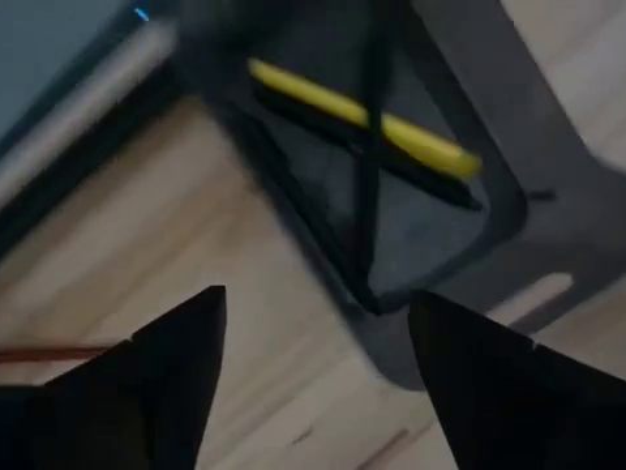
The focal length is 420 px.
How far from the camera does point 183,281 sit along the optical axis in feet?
0.817

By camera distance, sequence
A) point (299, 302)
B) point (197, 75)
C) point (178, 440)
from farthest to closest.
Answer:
point (299, 302)
point (197, 75)
point (178, 440)

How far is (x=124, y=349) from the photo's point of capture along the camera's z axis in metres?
0.069

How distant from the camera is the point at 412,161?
24.2 centimetres

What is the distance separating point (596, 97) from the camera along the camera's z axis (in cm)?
25.5

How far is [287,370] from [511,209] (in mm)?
165

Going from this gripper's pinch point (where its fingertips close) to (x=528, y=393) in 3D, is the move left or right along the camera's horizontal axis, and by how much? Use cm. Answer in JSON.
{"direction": "right", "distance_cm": 2.9}

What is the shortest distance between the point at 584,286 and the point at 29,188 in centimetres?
33.1

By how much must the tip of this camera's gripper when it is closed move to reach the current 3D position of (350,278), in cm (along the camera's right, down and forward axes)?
(1.8, 0.6, 14.2)

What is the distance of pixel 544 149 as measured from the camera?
251mm

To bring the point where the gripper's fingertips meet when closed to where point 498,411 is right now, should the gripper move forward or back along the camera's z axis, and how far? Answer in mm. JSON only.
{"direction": "back", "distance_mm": 37}

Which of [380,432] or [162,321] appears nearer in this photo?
[162,321]

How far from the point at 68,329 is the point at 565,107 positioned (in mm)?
324

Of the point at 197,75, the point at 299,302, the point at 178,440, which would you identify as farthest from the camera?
the point at 299,302

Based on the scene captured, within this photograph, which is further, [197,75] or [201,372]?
[197,75]

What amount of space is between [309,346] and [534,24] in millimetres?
229

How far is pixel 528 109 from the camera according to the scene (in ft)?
0.818

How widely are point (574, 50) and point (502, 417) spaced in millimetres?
257

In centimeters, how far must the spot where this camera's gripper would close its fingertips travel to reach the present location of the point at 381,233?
15.0

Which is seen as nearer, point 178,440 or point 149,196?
point 178,440

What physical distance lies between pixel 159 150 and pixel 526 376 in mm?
227

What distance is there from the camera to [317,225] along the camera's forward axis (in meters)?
0.248

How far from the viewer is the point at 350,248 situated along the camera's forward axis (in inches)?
9.92

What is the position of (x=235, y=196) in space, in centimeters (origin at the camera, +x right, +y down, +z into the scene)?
(-4.6, -2.3, 24.7)

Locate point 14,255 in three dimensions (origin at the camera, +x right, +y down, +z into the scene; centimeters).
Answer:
(-18.0, 1.2, 24.2)

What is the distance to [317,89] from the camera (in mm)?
233

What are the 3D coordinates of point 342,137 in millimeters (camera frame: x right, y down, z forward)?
(16, -55, 242)
